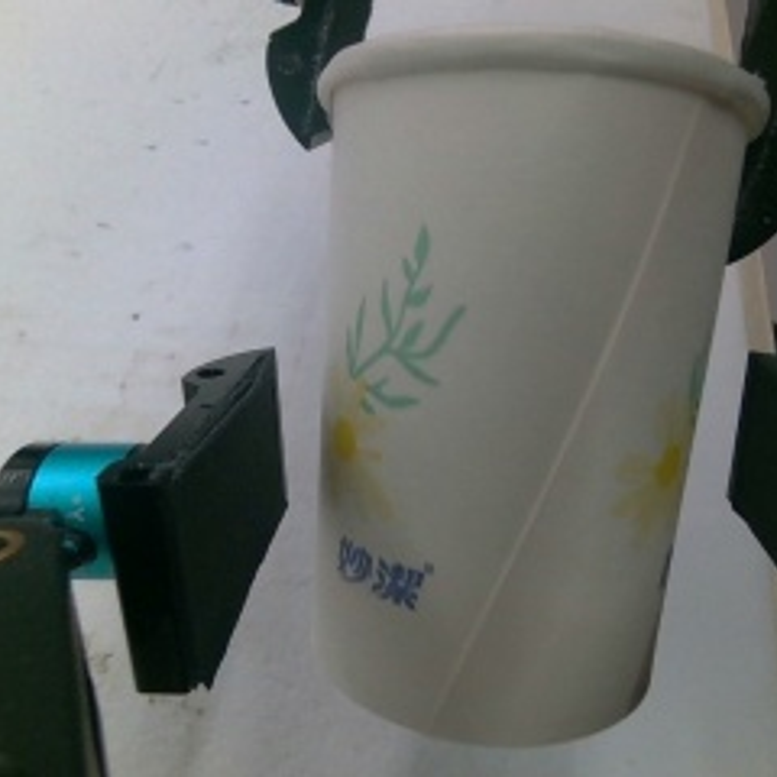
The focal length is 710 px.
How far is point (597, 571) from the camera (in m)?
0.084
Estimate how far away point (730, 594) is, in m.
0.187
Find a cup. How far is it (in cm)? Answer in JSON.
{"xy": [539, 147], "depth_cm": 7.1}
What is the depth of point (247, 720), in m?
0.168
